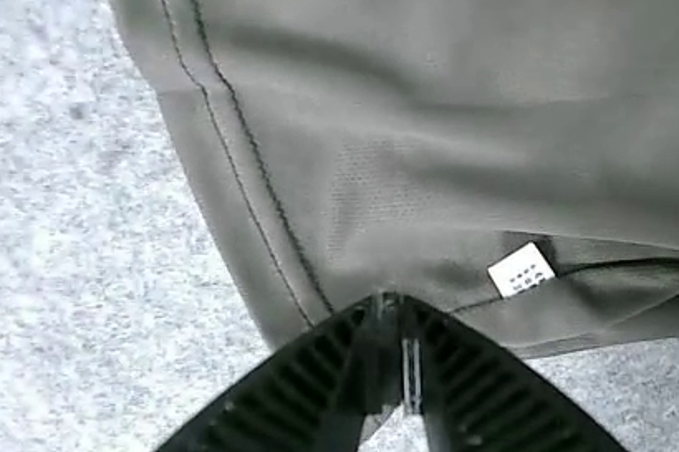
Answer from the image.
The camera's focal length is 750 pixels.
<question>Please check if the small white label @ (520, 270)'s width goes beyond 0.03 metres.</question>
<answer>No.</answer>
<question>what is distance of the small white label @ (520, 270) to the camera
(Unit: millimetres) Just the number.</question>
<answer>202</answer>
